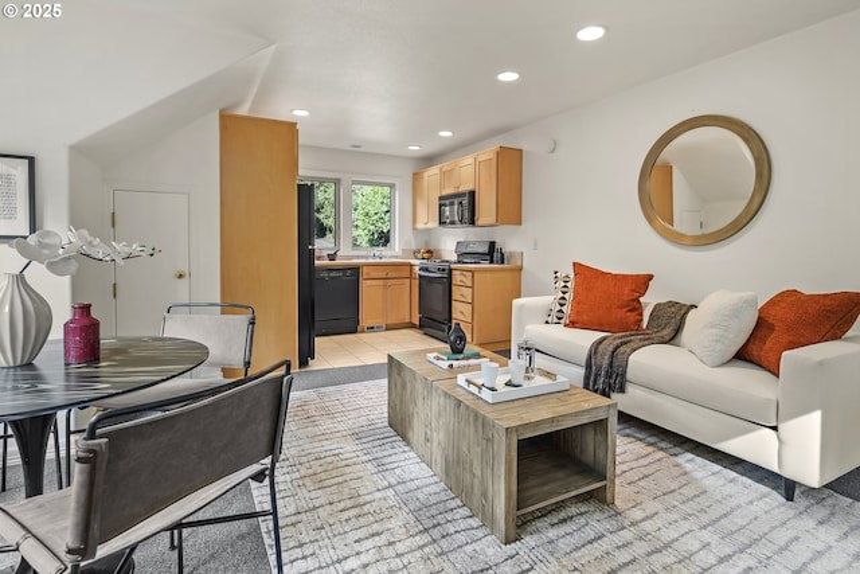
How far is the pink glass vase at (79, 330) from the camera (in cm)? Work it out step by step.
Endpoints: (81, 302), (81, 364)
True size ≈ 21.1 cm
Apparent size = 364 − 302 = 62 px
Focal length ≈ 450 px
Distance = focal length × true size / apparent size = 450 × 21.1 / 62 = 153.1 cm
